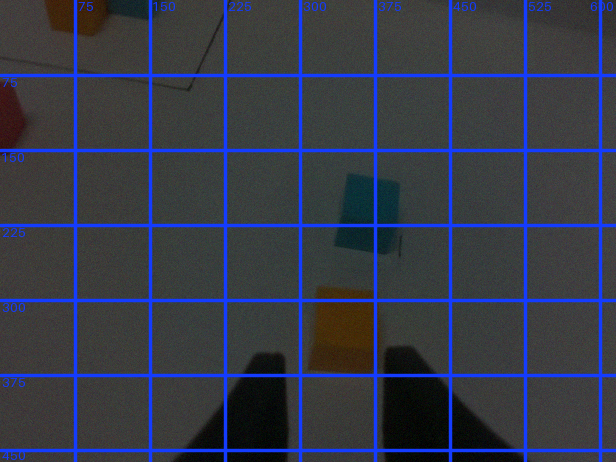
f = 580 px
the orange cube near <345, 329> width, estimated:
0.040 m.
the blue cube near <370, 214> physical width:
0.041 m.
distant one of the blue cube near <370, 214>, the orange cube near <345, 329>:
The blue cube.
